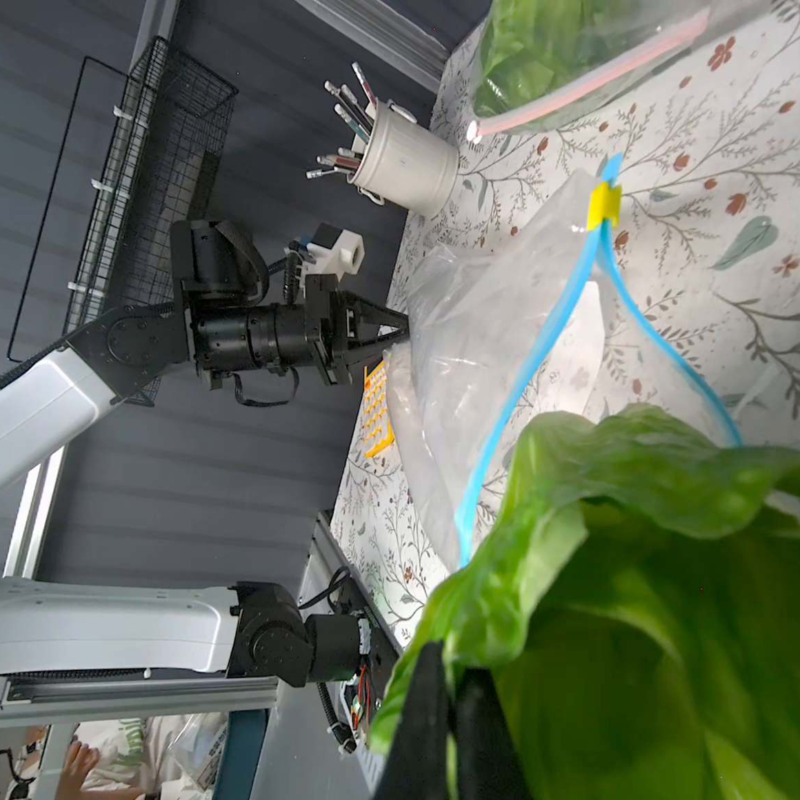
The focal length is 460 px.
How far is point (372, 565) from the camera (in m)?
0.561
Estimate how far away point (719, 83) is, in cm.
27.7
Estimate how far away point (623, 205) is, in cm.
32.5
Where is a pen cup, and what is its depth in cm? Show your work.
Pixel: (411, 162)
Edges: (366, 147), (454, 182)
Size in pixels = √((454 − 366)² + (182 − 147)²) = 95 px
Physical size ≈ 11.1 cm
Distance = focal length × physical size ÷ size in pixels = 460 × 11.1 ÷ 95 = 53.7 cm
